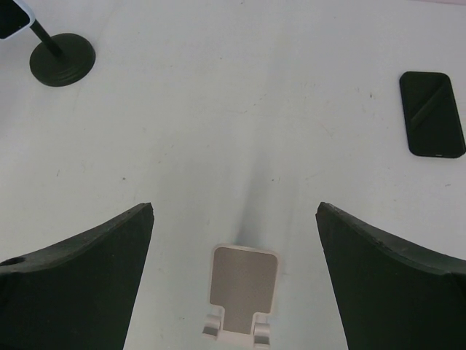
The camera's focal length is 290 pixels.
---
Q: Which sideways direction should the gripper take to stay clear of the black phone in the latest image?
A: left
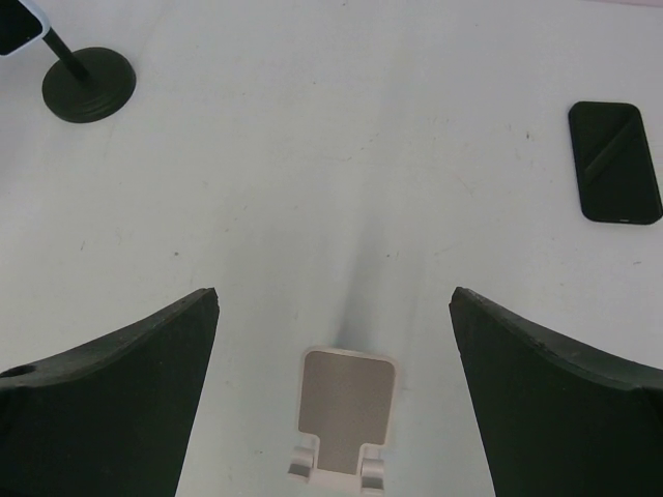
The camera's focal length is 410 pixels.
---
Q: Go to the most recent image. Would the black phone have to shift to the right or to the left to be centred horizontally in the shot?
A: left
